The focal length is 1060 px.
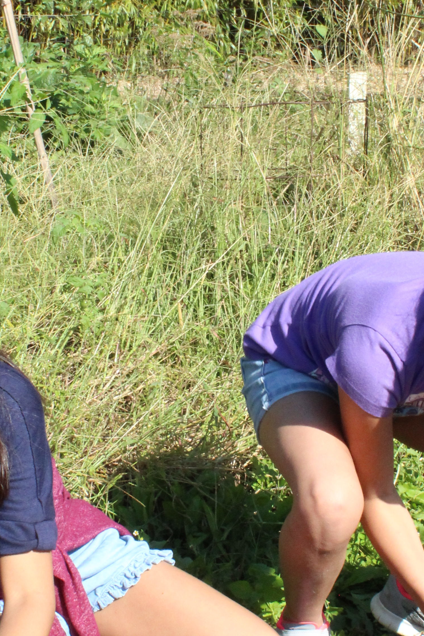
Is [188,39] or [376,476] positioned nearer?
[376,476]

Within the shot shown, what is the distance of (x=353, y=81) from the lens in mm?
4477

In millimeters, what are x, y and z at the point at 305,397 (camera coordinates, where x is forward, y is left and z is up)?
(2313, -205, -174)

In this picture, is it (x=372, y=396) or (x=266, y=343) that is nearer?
(x=372, y=396)

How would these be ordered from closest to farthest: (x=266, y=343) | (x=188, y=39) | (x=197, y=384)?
(x=266, y=343) < (x=197, y=384) < (x=188, y=39)

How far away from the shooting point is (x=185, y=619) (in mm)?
2037

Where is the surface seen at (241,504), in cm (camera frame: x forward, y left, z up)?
(291, -8, -51)

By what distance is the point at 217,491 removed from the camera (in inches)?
114

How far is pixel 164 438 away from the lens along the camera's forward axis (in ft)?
10.0

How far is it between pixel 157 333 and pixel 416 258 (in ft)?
4.39

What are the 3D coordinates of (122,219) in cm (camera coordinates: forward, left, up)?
(399, 34, 37)

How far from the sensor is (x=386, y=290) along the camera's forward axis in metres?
2.17

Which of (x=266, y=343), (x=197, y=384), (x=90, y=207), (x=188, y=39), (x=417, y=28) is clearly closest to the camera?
(x=266, y=343)

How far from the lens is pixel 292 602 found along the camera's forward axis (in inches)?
89.8

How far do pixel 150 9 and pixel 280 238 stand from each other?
12.4 ft

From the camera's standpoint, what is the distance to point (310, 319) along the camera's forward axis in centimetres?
233

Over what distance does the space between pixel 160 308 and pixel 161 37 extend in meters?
3.13

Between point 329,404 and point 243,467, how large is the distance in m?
0.77

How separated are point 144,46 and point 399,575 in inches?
177

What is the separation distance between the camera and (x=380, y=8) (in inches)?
187

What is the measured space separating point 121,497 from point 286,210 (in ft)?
5.48

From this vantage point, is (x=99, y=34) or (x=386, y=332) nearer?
(x=386, y=332)

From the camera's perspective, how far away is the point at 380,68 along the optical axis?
471cm
